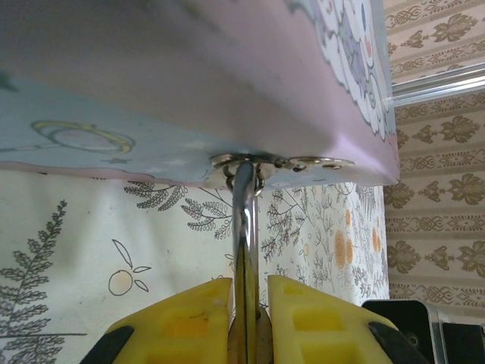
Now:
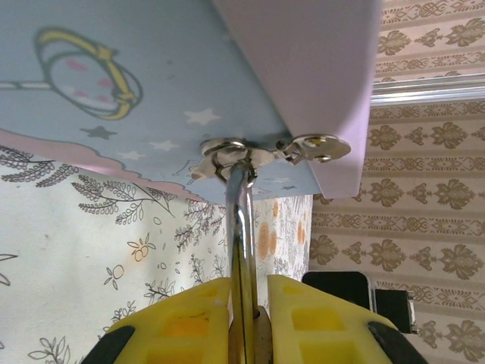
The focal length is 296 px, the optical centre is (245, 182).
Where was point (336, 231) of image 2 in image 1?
[414, 236]
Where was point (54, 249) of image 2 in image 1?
[173, 261]
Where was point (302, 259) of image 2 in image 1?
[381, 268]
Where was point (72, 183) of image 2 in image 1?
[181, 206]
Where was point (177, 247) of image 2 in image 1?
[264, 258]
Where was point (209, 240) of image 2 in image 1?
[290, 251]
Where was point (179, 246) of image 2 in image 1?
[265, 257]
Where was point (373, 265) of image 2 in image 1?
[465, 270]
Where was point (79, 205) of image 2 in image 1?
[187, 224]
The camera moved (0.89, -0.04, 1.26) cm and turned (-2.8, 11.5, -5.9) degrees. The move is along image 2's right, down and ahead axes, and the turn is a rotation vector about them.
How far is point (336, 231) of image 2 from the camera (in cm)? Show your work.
Same point in image 1: (414, 236)
Lens distortion: small
Without the rotation = (414, 236) rotated by (2.8, -11.5, 5.9) degrees = (337, 230)
Shift in x = 337 − 336 = 1 px, too small to triangulate
Estimated depth ≈ 67.8 cm
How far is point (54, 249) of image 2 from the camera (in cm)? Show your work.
Same point in image 1: (173, 261)
Lens distortion: small
Without the rotation = (173, 261) rotated by (2.8, -11.5, 5.9) degrees = (99, 240)
Shift in x = 99 − 54 = 45 px
Pixels from centre = 99 − 245 = -146 px
Depth = (focal length × move right − pixels from centre × move ahead) ÷ shift = (296 × 0.89 − (-146) × 1.26) ÷ 45 = (263.44 − (-183.96)) ÷ 45 = 447.4 ÷ 45 = 9.9 cm
